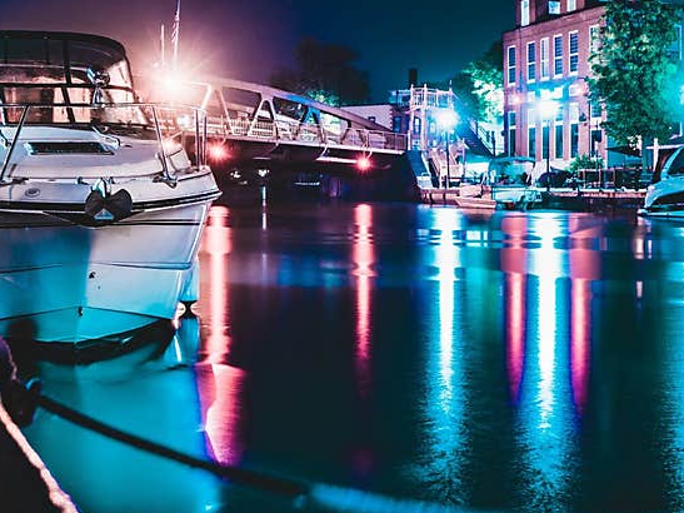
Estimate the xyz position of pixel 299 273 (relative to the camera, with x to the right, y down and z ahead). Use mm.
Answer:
(-769, 304, 21353)

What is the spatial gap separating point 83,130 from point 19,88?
52.7 inches

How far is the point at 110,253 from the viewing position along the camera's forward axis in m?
11.0

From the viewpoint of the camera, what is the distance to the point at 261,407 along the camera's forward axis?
863 cm

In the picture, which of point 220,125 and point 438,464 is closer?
point 438,464

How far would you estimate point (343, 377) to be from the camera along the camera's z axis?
10.1 metres

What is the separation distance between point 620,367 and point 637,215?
39.2 metres

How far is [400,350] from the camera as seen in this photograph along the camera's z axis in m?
11.6

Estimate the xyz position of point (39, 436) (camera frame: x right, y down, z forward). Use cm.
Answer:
(-195, 116, 763)

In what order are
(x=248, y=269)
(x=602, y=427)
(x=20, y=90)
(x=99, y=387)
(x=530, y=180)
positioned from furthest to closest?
(x=530, y=180) > (x=248, y=269) > (x=20, y=90) > (x=99, y=387) > (x=602, y=427)

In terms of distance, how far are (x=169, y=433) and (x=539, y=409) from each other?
263 cm

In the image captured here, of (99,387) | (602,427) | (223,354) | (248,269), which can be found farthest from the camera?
(248,269)

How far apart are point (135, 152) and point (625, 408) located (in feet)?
19.6

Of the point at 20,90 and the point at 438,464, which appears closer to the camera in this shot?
the point at 438,464

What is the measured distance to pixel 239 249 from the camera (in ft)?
94.6

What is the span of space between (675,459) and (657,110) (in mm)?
61184

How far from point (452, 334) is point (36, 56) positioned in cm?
587

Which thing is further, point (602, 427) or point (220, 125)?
point (220, 125)

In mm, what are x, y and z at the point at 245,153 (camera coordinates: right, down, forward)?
(-5922, -6343, 72379)

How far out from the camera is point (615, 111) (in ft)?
216

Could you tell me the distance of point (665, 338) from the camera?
12472mm

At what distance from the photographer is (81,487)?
6.17 meters

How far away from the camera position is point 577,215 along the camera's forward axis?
5042cm
